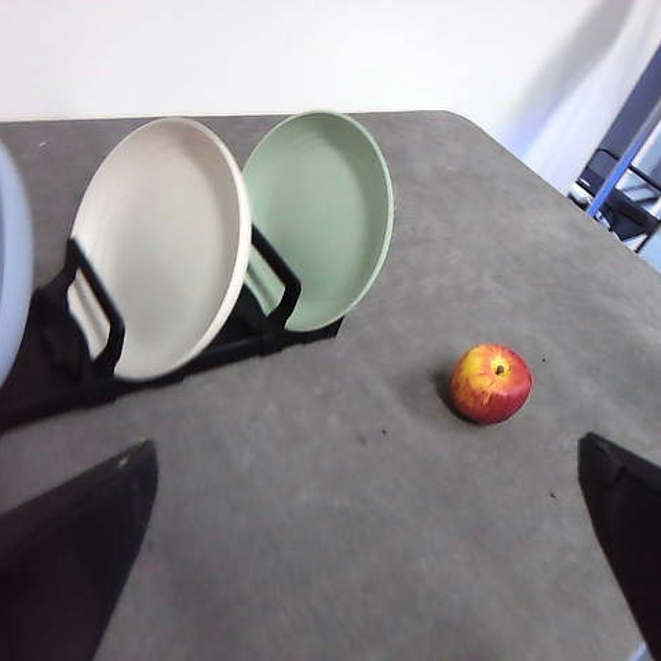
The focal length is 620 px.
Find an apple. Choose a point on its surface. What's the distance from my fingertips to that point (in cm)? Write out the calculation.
Where the fingertips would meet: at (369, 458), depth ≈ 13.3 cm
Apple: at (490, 382), depth ≈ 56.6 cm
Forward = object depth − fingertip depth = 56.6 − 13.3 = 43.3 cm
Right of the fingertips ≈ 11.0 cm
Down from the fingertips ≈ 1.9 cm
Distance = √(forward² + right² + down²) = √(43.3² + 11.0² + 1.9²) = 44.7 cm
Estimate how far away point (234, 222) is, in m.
0.454
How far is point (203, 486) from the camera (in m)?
0.466
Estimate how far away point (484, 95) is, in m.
1.212
